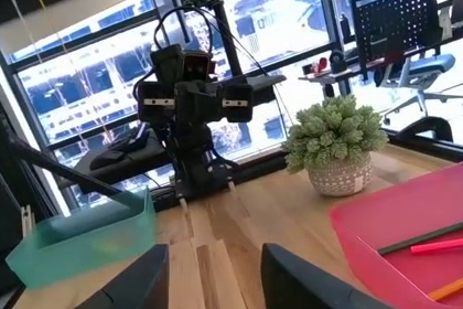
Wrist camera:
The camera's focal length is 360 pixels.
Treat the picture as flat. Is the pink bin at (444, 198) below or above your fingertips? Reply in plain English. The pink bin at (444, 198) appears above the fingertips in the picture.
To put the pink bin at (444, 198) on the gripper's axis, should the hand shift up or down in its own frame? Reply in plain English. Shift down.
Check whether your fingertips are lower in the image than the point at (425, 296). No.
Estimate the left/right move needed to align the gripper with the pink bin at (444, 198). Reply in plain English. Looks like 27.1 centimetres right.
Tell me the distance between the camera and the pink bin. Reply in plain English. 38.7 centimetres or so.
